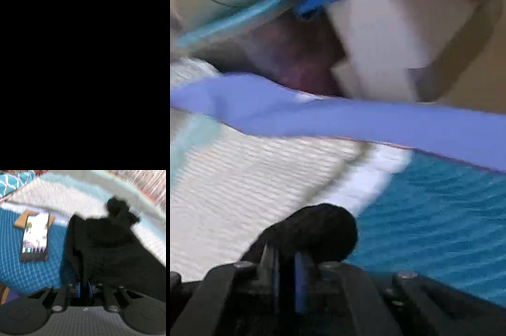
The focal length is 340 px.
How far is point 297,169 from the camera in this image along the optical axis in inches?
14.95

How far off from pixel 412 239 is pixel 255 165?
0.241 metres

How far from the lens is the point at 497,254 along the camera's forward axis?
0.213 meters

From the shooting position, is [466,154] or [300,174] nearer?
[466,154]

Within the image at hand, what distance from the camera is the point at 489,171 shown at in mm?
269

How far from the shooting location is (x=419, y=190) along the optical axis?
0.933 ft

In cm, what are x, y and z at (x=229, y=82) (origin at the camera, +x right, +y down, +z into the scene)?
(-19.1, -15.3, 58.3)

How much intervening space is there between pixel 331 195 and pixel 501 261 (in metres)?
0.168

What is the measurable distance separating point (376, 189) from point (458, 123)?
11.2 centimetres

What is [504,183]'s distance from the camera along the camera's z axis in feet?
0.832

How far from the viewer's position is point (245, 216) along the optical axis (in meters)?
0.359

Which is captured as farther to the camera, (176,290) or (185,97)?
(185,97)

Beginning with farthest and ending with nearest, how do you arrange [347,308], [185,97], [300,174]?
[185,97] > [300,174] > [347,308]

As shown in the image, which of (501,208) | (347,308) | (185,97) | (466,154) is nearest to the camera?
(347,308)

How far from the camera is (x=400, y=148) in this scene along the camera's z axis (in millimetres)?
334

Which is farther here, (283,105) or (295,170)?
(283,105)

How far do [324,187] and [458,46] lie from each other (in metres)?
0.268

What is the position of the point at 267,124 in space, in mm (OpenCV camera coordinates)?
(-99, -62, 487)

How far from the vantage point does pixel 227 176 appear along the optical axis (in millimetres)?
440

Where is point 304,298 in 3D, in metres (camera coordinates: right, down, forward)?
(-0.008, 0.033, 0.084)

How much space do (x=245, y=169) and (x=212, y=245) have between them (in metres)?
0.116

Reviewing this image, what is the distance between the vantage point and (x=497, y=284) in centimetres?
19.7

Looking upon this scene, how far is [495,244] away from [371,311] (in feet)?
0.597
